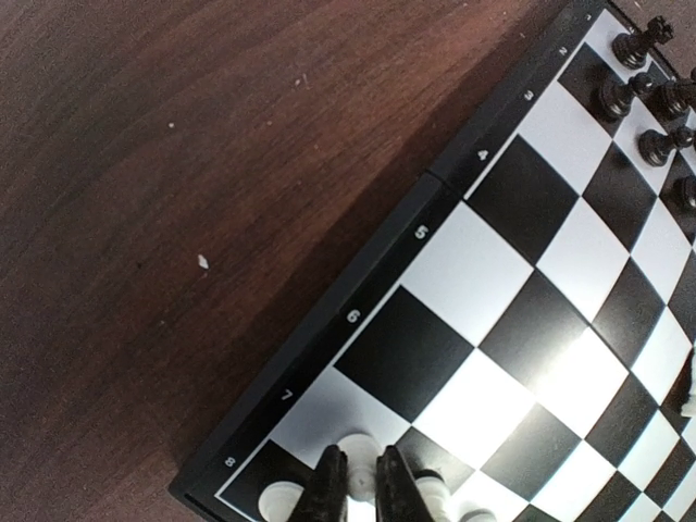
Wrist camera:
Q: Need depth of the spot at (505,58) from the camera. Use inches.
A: About 4.9 in.
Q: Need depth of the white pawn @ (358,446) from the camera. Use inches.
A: About 3.7 in.
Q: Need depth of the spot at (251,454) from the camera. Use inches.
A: About 4.1 in.
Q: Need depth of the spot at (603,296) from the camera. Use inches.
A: About 4.4 in.
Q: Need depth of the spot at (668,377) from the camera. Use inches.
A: About 4.5 in.
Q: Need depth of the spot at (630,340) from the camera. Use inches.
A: About 4.4 in.
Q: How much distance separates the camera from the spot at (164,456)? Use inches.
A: About 4.7 in.
